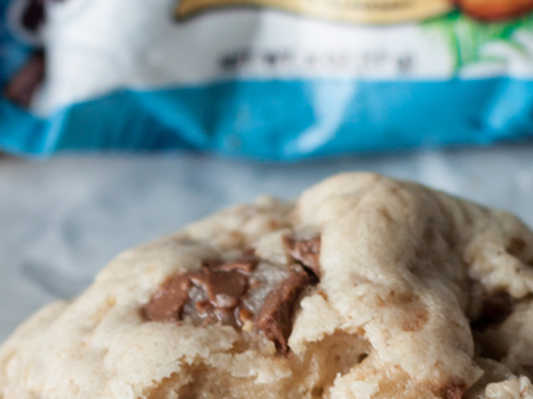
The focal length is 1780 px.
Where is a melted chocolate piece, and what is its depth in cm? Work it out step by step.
Position in the image: (235, 297)
Edges: (144, 305), (313, 283)
Apparent span = √((313 − 144)² + (305 − 283)²) = 170 px
Real span ≈ 1.8 cm
Depth = focal length × real span ÷ apparent span = 1780 × 1.8 ÷ 170 = 18.8 cm
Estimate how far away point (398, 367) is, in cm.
17.7
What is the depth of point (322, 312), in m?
0.181
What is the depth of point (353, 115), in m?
0.252
